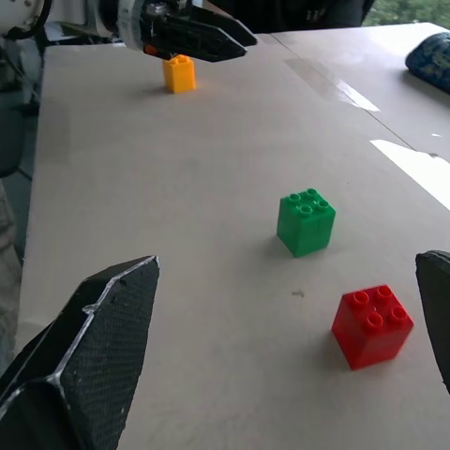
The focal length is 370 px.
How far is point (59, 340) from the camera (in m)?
0.062
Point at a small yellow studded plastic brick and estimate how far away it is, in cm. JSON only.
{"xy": [180, 73], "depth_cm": 46.5}
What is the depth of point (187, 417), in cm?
19.1
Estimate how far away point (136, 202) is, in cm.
31.7
